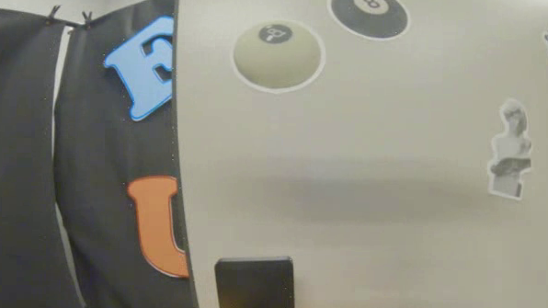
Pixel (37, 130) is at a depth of 776 millimetres.
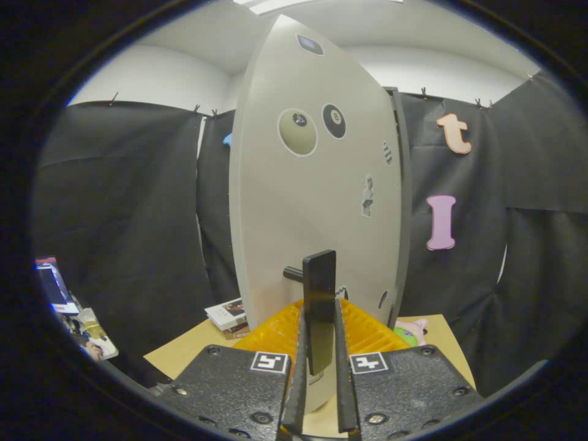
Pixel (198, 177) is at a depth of 1136 millimetres.
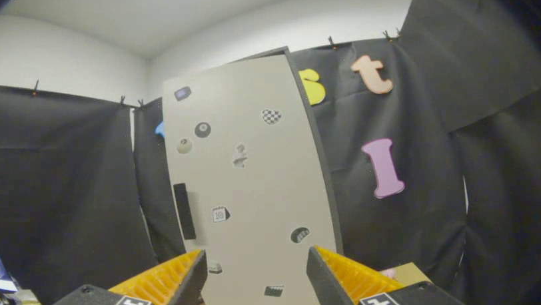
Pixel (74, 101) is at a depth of 852 millimetres.
